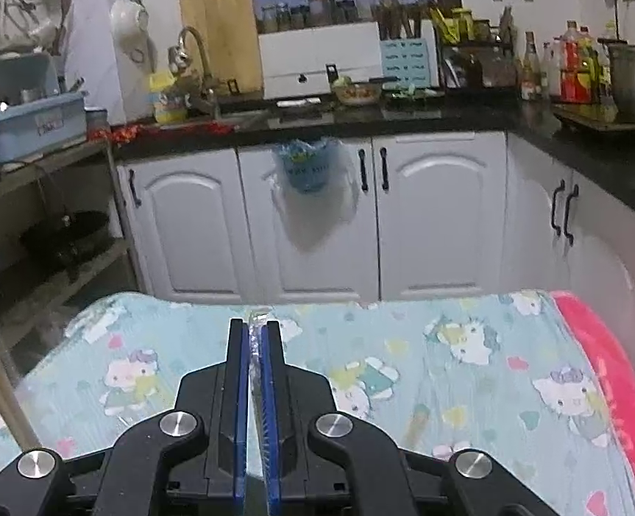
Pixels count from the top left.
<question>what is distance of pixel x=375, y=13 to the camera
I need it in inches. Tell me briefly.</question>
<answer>Measured from the camera, pixel x=375, y=13 is 63.9 inches away.</answer>
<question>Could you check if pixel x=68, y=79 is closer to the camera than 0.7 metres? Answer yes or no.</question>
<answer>no</answer>
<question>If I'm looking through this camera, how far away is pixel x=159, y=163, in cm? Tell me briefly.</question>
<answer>The z-distance from the camera to pixel x=159, y=163 is 136.2 centimetres.</answer>
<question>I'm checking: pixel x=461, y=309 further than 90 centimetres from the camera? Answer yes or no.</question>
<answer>no</answer>
